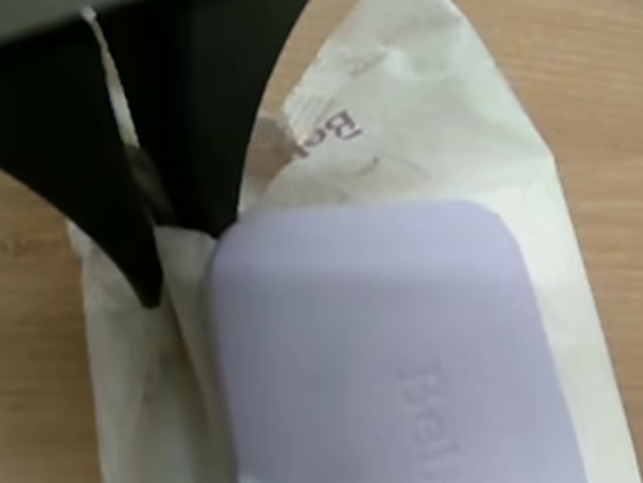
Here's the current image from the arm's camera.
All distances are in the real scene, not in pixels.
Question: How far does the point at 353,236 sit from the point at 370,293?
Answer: Approx. 1.0 cm.

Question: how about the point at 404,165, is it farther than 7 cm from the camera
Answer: Yep.

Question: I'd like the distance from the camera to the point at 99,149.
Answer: Approx. 11.4 cm.

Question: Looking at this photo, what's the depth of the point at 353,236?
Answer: Approx. 12.5 cm.

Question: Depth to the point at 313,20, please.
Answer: Approx. 22.8 cm.

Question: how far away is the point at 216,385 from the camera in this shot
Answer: Approx. 12.0 cm.

